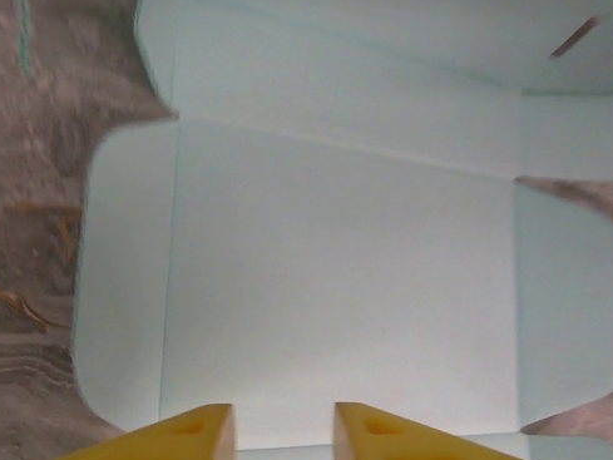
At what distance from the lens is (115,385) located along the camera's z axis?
135 millimetres

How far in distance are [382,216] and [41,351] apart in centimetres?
11.9

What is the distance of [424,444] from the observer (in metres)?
0.07

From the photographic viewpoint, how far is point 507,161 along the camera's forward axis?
0.697 feet

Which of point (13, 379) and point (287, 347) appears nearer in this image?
point (13, 379)

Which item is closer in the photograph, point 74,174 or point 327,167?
point 74,174

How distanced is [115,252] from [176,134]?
0.04 m

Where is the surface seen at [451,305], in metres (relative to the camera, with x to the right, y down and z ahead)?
(0.055, 0.029, 0.190)

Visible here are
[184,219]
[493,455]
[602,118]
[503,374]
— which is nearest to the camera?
[493,455]

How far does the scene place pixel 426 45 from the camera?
199 mm

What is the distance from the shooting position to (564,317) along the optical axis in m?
0.21

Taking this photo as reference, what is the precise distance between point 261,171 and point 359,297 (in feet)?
0.18

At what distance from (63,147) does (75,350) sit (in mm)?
58

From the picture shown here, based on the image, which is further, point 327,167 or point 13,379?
point 327,167

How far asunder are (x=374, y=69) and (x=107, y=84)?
97 millimetres

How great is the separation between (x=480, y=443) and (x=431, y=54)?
5.98 inches

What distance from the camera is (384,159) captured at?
0.18 metres

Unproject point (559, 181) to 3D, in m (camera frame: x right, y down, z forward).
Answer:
(0.112, -0.021, 0.224)

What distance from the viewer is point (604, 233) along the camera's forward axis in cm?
23.3

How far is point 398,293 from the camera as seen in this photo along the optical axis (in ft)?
0.59

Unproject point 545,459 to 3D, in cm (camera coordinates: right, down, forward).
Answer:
(9.6, 9.2, 19.9)

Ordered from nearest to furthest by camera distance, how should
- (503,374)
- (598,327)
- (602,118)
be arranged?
(503,374)
(598,327)
(602,118)

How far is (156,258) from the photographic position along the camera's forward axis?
0.14 metres
